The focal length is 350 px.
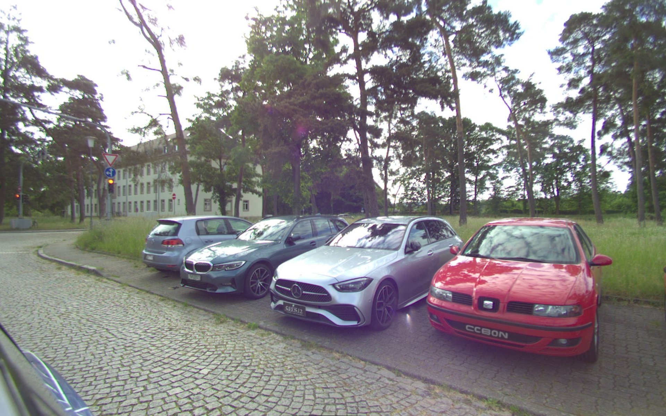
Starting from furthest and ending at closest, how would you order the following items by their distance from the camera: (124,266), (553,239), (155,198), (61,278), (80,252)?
(155,198), (80,252), (124,266), (61,278), (553,239)

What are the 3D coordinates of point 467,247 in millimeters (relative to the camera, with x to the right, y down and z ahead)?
(2024, 564, 5004)

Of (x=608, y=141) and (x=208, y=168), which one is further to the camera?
(x=608, y=141)

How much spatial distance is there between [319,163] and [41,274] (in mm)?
19193

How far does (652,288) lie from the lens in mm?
6236

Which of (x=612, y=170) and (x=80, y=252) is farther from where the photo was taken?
(x=612, y=170)

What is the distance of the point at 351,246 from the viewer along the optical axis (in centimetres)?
563

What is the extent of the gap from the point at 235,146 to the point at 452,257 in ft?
102

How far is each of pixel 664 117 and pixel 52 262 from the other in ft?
172

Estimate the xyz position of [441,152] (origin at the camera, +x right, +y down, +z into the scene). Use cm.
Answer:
(1655, -765, 5035)

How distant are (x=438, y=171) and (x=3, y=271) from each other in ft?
155

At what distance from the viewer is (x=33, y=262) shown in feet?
36.4

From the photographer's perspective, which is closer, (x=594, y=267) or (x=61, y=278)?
(x=594, y=267)

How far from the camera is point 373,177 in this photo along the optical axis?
15926 millimetres

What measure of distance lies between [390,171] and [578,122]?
98.5 ft

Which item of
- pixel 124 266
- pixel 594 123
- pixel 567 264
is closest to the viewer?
pixel 567 264

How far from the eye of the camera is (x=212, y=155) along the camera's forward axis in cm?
3294

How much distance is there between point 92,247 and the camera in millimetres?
13288

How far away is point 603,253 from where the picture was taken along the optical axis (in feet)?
13.3

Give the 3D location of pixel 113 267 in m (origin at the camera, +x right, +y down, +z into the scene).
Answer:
(-5.77, 1.60, 9.30)

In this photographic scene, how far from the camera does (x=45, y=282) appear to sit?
7.63m

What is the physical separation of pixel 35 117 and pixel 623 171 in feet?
228

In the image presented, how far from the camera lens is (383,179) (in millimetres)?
15609
